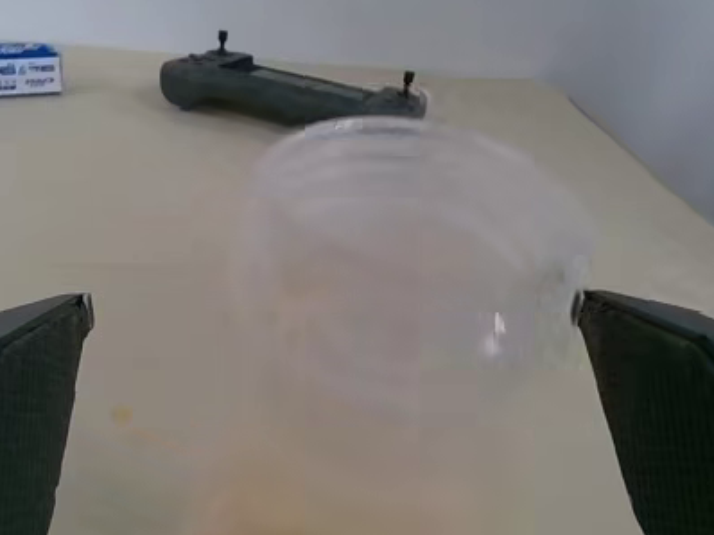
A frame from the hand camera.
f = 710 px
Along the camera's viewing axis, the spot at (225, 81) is 57.7 cm out.
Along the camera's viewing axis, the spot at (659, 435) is 8.3 cm out.
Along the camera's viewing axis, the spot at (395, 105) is 56.3 cm out.
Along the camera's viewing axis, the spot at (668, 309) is 9.0 cm out.
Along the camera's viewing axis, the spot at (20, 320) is 8.1 cm out.
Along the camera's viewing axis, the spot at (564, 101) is 78.6 cm out.
